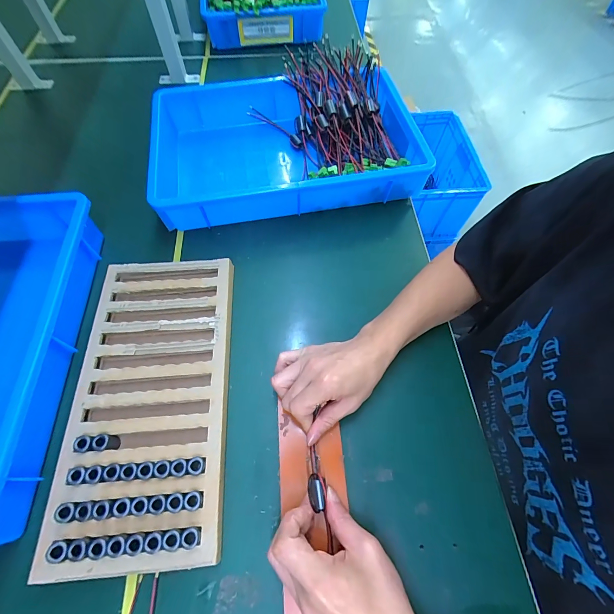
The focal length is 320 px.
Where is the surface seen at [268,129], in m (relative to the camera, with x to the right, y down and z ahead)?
(-0.074, -0.339, 0.603)

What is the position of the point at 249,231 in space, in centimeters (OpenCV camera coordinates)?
(-9.4, -12.2, 51.2)

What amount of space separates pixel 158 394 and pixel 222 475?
0.120 metres

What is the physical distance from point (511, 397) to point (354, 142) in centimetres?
46.7

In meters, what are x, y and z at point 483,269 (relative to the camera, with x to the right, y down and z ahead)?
(0.213, -0.045, 0.381)

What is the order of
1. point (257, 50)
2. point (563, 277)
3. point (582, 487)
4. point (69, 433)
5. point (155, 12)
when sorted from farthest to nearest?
point (257, 50)
point (155, 12)
point (69, 433)
point (563, 277)
point (582, 487)

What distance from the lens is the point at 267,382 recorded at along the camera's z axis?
0.410 meters

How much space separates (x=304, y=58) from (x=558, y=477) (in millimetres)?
649

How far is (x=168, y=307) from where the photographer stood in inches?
16.77

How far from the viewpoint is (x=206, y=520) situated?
0.319 metres

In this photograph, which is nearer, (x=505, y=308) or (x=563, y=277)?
(x=563, y=277)

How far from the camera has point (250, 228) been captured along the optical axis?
0.514m

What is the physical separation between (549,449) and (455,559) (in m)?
0.163

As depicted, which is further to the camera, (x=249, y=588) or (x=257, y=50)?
(x=257, y=50)

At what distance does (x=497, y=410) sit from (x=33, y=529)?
509 mm

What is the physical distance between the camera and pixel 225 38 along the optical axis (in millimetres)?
668

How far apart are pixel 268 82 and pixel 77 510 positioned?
0.656 metres

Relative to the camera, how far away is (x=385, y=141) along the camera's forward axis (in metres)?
0.553

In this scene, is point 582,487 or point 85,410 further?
point 85,410

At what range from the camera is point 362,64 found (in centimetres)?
55.8

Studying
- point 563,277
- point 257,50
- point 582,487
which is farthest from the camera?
point 257,50

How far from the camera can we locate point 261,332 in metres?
0.437

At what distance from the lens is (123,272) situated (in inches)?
17.61
